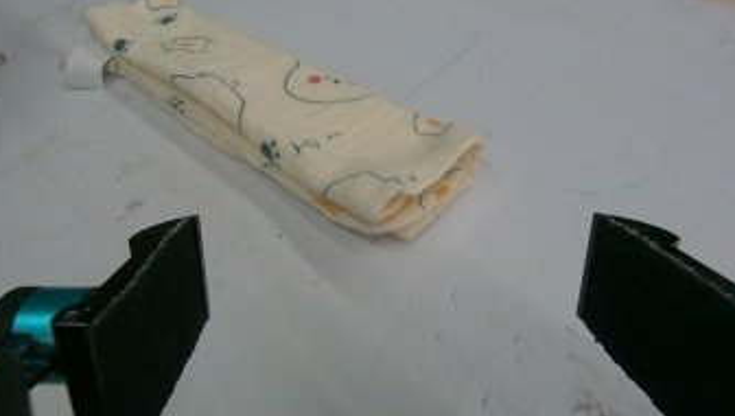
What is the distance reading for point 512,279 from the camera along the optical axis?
0.192 m

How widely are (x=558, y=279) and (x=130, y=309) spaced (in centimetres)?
16.5

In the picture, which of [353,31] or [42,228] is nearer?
[42,228]

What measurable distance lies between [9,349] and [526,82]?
275mm

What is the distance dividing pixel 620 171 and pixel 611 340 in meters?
0.157

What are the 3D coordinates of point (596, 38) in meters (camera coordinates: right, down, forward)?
(0.141, -0.105, 0.304)

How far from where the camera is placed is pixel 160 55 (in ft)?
0.920

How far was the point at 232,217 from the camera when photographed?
22.5 centimetres

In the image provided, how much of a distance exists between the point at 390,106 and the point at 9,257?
201 mm

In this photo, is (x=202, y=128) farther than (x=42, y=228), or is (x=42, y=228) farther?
(x=202, y=128)

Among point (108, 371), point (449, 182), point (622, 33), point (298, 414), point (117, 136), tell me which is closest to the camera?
point (108, 371)

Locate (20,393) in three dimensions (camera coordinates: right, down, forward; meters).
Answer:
(-0.040, 0.021, 0.051)

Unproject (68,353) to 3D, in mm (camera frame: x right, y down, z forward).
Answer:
(-40, 20, 61)

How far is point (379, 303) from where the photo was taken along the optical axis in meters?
0.189

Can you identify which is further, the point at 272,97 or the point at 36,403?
the point at 272,97

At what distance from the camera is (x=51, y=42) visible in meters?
0.368

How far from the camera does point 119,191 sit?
0.245 meters

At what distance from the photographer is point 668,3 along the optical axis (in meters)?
0.324

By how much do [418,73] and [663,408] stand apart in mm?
243

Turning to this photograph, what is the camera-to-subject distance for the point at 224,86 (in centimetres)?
25.0

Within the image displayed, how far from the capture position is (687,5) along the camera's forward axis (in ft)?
1.051

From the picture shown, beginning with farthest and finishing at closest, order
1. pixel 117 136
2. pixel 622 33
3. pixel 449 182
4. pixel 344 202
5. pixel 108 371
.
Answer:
pixel 622 33 → pixel 117 136 → pixel 449 182 → pixel 344 202 → pixel 108 371

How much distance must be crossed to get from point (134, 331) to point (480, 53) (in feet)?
0.918
